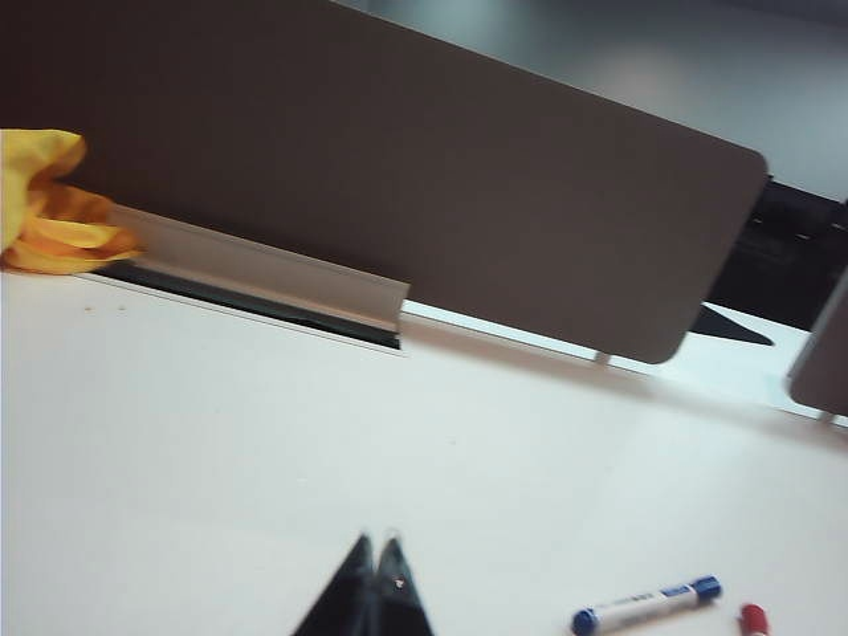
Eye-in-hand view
Tell me the up/down offset of the blue marker near column 644, row 604 relative to the end effector's line of sight in the wrist image.
A. up by 0.287 metres B. down by 0.287 metres
B
Do we move right or left to line up with the blue marker near column 644, row 604?
A. right B. left
A
What is the forward (approach-axis) distance from the jaw tips to the blue marker near column 644, row 604?
A. 0.315 metres B. 0.495 metres C. 0.128 metres D. 0.201 metres
D
